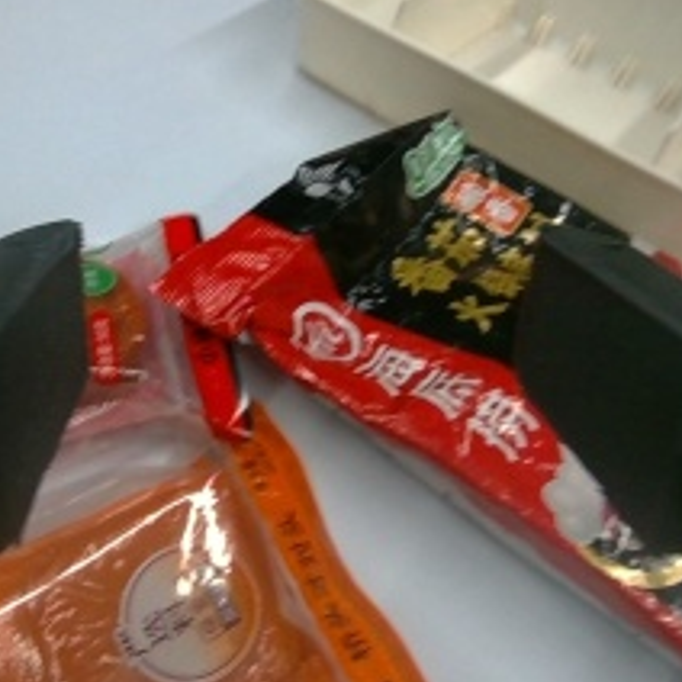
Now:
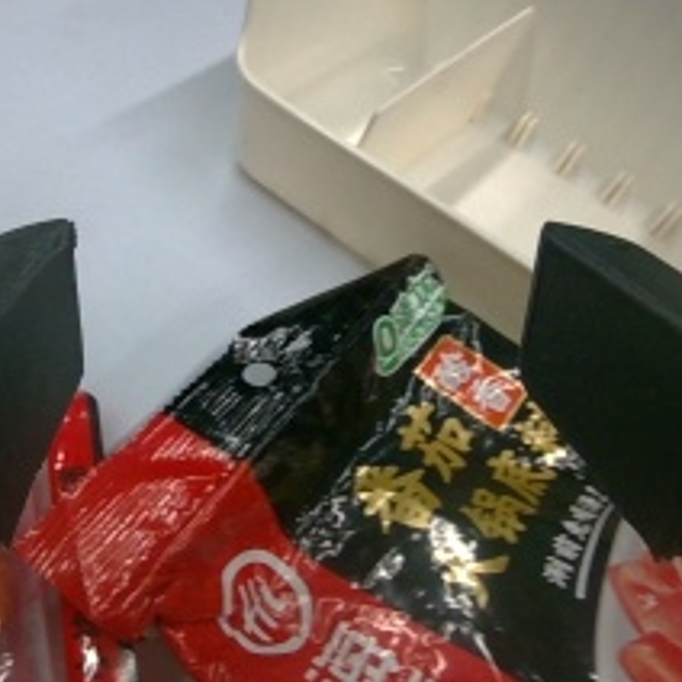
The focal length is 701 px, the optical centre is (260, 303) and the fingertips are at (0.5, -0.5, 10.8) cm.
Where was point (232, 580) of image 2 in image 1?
[301, 319]
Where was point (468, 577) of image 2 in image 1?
[476, 316]
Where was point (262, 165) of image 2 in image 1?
[317, 61]
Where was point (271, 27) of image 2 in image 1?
out of view
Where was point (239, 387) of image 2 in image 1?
[302, 198]
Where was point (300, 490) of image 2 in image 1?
[351, 266]
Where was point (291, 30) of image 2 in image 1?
out of view
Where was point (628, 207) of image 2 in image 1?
[635, 87]
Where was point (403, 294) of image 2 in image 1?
[429, 136]
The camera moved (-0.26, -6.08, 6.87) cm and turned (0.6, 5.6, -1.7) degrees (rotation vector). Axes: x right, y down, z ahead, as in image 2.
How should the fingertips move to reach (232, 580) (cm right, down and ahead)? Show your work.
Same point in image 1: (301, 319)
Lens distortion: small
With the camera's turn undone = (301, 319) rotated by (-0.6, -5.6, 1.7) degrees = (232, 327)
Parallax in y = 327 - 580 = -253 px
Pixels from centre = 327 - 303 = 24 px
Depth = (focal length * move down - pixels from centre * move ahead) / parallax = (701 * (-6.08) - 24 * 6.87) / (-253) = (-4262.08 - 164.88) / (-253) = -4426.96 / (-253) = 17.5 cm
Right of the camera = (x - centre x) * depth / focal length = (232 - 260) * 17.5 / 701 = -0.7 cm
Down from the camera = (y - centre y) * depth / focal length = (580 - 303) * 17.5 / 701 = 6.9 cm
From the fingertips = (right, down, depth) - fingertips = (-0.7, 6.9, 17.5) - (0.5, -0.5, 10.8) = (-1.2, 7.4, 6.7) cm
Would closing now pinch that exact spot? no
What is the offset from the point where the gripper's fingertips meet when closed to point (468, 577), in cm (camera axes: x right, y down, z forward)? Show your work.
Same point in image 1: (476, 316)
Lens distortion: small
With the camera's turn undone = (476, 316) rotated by (-0.6, -5.6, 1.7) degrees = (402, 328)
Parallax in y = 328 - 577 = -249 px
Pixels from centre = 328 - 303 = 25 px
Depth = (focal length * move down - pixels from centre * move ahead) / parallax = (701 * (-6.08) - 25 * 6.87) / (-249) = (-4262.08 - 171.75) / (-249) = -4433.83 / (-249) = 17.8 cm
Right of the camera = (x - centre x) * depth / focal length = (468 - 260) * 17.8 / 701 = 5.3 cm
Down from the camera = (y - centre y) * depth / focal length = (577 - 303) * 17.8 / 701 = 7.0 cm
From the fingertips = (right, down, depth) - fingertips = (5.3, 7.0, 17.8) - (0.5, -0.5, 10.8) = (4.8, 7.5, 7.0) cm
Would closing now pinch that exact spot? no
